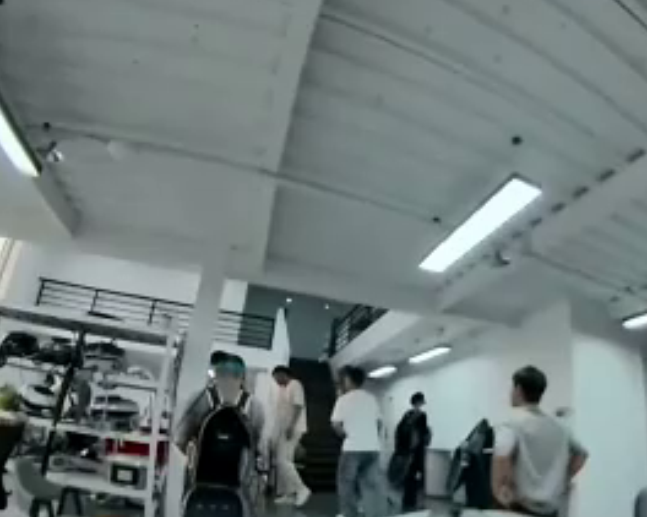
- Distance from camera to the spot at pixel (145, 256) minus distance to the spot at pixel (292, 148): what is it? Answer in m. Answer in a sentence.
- The distance from the camera to the spot at pixel (145, 256) exceeds that to the spot at pixel (292, 148) by 1.14 m.
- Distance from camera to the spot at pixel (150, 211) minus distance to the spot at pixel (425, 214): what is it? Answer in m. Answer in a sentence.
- The distance from the camera to the spot at pixel (150, 211) exceeds that to the spot at pixel (425, 214) by 0.54 m.
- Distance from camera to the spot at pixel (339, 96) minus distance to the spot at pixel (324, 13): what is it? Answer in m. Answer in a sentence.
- The distance from the camera to the spot at pixel (339, 96) exceeds that to the spot at pixel (324, 13) by 0.40 m.
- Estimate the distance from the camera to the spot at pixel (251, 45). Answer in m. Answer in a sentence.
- The range from the camera to the spot at pixel (251, 45) is 1.77 m.
